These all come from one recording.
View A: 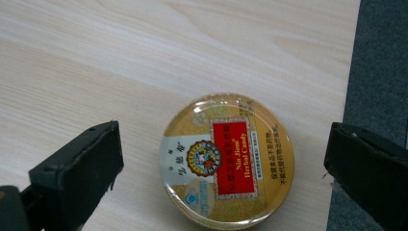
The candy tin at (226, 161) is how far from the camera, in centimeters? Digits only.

10.6

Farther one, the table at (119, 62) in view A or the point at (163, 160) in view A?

table at (119, 62) in view A

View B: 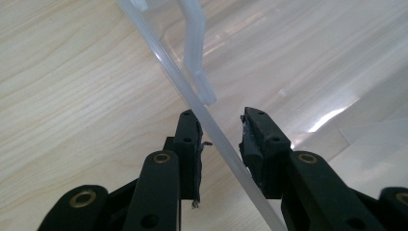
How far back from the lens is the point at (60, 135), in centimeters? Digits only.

17.6

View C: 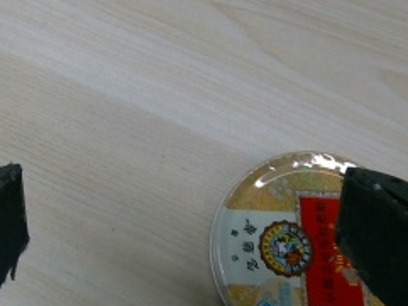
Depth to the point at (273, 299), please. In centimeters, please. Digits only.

12.1

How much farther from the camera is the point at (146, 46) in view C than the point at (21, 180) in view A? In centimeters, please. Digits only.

5.2

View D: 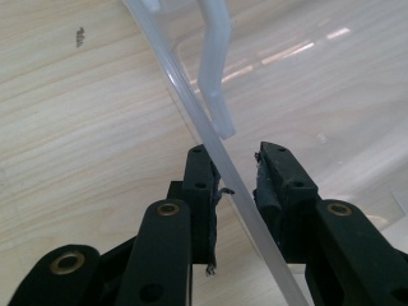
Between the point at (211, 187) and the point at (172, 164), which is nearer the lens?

point at (211, 187)

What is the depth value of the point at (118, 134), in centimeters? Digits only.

18.6

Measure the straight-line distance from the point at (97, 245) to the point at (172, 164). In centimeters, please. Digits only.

6.8

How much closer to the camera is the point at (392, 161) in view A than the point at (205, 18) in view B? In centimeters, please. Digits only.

13.2

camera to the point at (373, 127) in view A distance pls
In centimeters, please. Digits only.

76.1

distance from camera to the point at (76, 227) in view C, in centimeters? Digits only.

14.2

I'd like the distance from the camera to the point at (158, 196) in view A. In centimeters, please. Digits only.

12.3

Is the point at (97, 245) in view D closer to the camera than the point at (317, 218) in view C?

No.

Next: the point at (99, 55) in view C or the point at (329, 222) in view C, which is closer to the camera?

point at (329, 222) in view C

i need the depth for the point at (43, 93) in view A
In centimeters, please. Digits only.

14.1

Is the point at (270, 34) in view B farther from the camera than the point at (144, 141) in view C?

Yes.

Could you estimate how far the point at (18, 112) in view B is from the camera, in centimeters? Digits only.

18.0

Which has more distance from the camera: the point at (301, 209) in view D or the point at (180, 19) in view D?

point at (180, 19) in view D

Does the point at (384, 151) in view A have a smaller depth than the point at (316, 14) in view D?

Yes.

